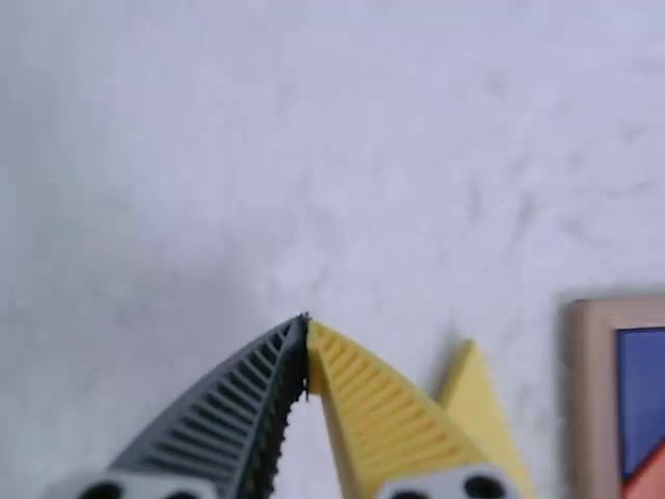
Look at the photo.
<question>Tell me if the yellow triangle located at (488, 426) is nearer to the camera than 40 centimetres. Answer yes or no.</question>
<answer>Yes.</answer>
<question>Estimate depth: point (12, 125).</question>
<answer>Roughly 16.1 centimetres.</answer>
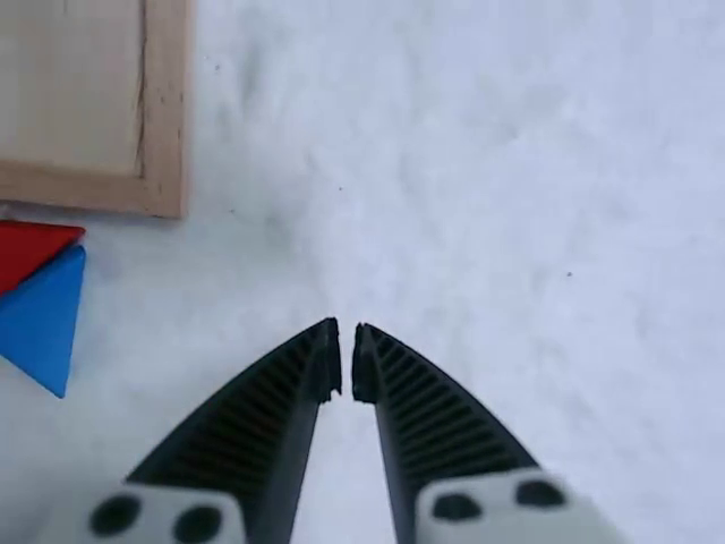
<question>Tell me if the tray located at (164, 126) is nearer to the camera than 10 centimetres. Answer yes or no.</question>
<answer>No.</answer>
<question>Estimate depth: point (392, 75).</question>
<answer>Roughly 14.0 centimetres.</answer>
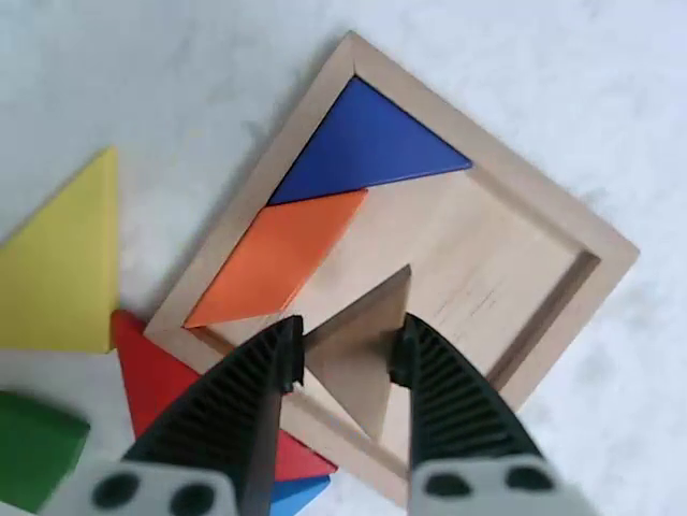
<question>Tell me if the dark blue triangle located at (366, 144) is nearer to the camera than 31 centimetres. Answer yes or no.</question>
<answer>Yes.</answer>
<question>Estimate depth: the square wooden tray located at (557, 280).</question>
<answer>Roughly 17.2 centimetres.</answer>
